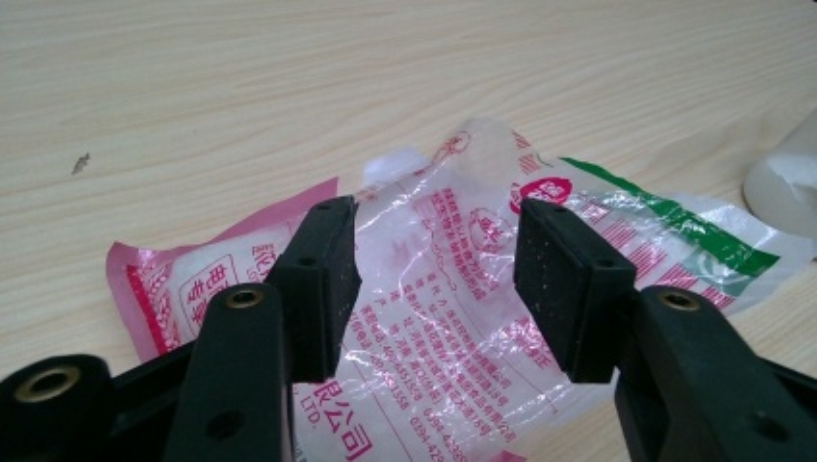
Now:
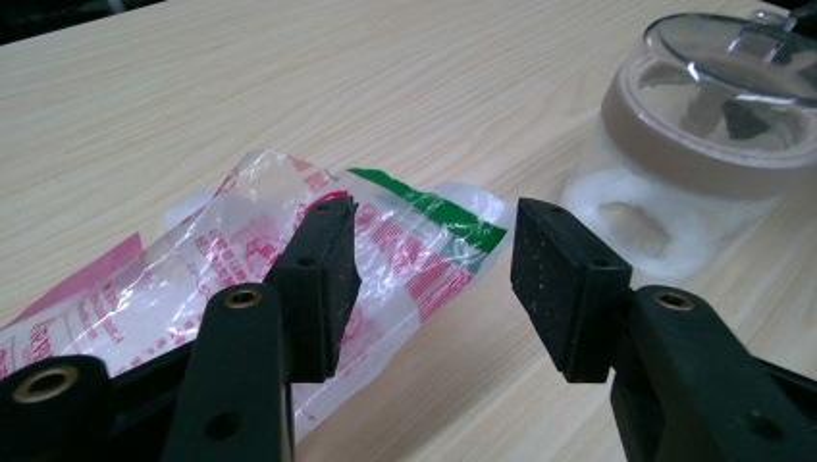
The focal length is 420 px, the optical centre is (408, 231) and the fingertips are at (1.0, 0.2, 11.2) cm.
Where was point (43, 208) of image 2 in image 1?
[218, 135]
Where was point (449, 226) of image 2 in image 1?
[696, 240]
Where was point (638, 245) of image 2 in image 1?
out of view
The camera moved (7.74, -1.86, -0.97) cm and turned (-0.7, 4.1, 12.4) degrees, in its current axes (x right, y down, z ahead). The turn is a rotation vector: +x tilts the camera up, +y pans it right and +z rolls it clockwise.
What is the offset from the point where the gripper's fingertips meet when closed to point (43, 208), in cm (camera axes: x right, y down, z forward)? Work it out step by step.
Match in image 1: (218, 135)
Lens distortion: small
With the camera's turn undone = (218, 135) rotated by (0.7, -4.1, -12.4) degrees = (163, 174)
Disparity in x = 163 − 43 = 120 px
Pixels from centre = 163 − 408 = -245 px
Depth = (focal length × move right − pixels from centre × move ahead) ÷ disparity = (420 × 7.74 − (-245) × (-0.97)) ÷ 120 = (3250.8 − 237.65) ÷ 120 = 3013.15 ÷ 120 = 25.1 cm
Right of the camera ≈ -22.1 cm
Down from the camera ≈ -1.4 cm
From the fingertips = (right, down, depth) − fingertips = (-22.1, -1.4, 25.1) − (1.0, 0.2, 11.2) = (-23.1, -1.6, 13.9) cm
Between the fingers? no
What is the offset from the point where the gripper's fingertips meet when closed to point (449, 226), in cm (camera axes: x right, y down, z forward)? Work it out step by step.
Match in image 1: (696, 240)
Lens distortion: small
With the camera's turn undone = (696, 240) rotated by (0.7, -4.1, -12.4) degrees = (649, 178)
Disparity in x = 649 − 449 = 200 px
Pixels from centre = 649 − 408 = 241 px
Depth = (focal length × move right − pixels from centre × move ahead) ÷ disparity = (420 × 7.74 − 241 × (-0.97)) ÷ 200 = (3250.8 − (-233.77)) ÷ 200 = 3484.57 ÷ 200 = 17.4 cm
Right of the camera = (x − centre x) × depth ÷ focal length = (449 − 408) × 17.4 ÷ 420 = 1.7 cm
Down from the camera = (y − centre y) × depth ÷ focal length = (226 − 231) × 17.4 ÷ 420 = -0.2 cm
From the fingertips = (right, down, depth) − fingertips = (1.7, -0.2, 17.4) − (1.0, 0.2, 11.2) = (0.7, -0.4, 6.2) cm
Between the fingers? no
